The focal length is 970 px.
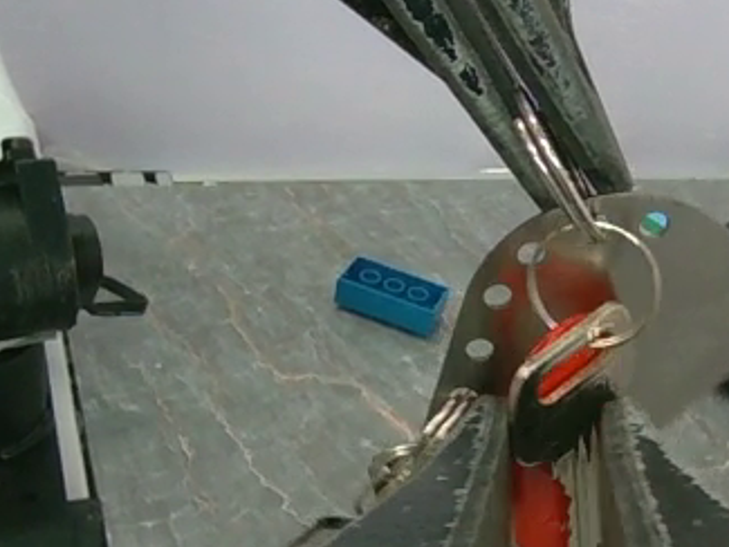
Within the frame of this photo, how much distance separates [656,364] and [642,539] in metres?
0.061

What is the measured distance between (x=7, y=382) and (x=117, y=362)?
4.16 inches

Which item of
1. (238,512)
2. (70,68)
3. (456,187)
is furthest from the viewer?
(456,187)

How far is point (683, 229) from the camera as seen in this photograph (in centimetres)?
13.8

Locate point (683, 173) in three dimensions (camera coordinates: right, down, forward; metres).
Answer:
(0.328, -0.104, 0.963)

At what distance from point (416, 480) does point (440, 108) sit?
73.6cm

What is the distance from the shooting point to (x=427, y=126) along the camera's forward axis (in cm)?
83.0

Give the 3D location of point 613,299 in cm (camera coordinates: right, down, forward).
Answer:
(3.7, 0.4, 14.2)

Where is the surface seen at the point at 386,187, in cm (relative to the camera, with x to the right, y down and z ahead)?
(2.0, -6.5, 75.0)

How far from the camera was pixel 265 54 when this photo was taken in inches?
29.73

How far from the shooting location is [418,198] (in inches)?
29.37

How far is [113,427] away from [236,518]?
0.083 m

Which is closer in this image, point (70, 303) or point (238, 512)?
point (70, 303)

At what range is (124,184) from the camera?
0.700 metres

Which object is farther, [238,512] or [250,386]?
[250,386]

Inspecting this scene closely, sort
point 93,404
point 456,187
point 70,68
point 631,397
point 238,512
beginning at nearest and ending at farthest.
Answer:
point 631,397, point 238,512, point 93,404, point 70,68, point 456,187

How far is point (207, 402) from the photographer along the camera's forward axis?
535 mm

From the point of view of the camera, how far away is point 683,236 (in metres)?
0.138

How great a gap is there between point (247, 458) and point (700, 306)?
39.0cm

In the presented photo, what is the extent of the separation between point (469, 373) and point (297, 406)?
1.289 ft

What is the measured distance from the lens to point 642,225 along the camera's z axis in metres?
0.137

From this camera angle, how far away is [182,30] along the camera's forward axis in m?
0.727

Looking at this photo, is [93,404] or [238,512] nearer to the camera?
[238,512]
